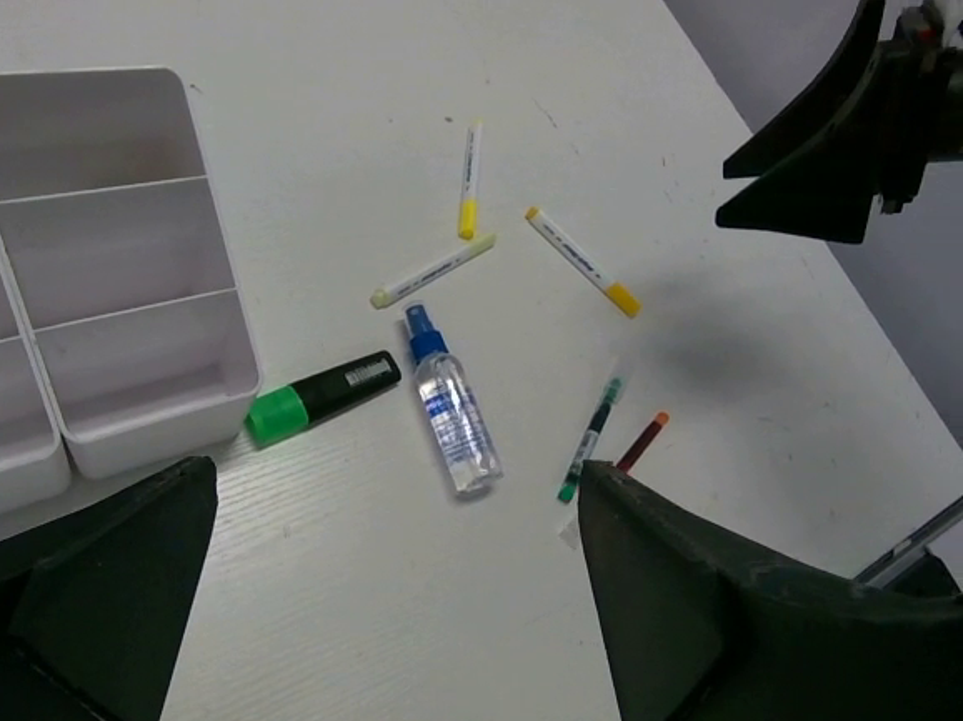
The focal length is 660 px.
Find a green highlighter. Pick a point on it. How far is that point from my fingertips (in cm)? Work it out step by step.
Where the fingertips would meet: at (393, 473), depth ≈ 14.9 cm
Green highlighter: at (320, 397), depth ≈ 40.0 cm
Forward = object depth - fingertip depth = 40.0 - 14.9 = 25.1 cm
Right of the fingertips ≈ -5.3 cm
Down from the fingertips ≈ -1.8 cm
Total distance = √(forward² + right² + down²) = √(25.1² + (-5.3)² + (-1.8)²) = 25.7 cm
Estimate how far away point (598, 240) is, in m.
0.564
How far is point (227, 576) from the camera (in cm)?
35.7
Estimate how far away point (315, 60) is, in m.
0.525
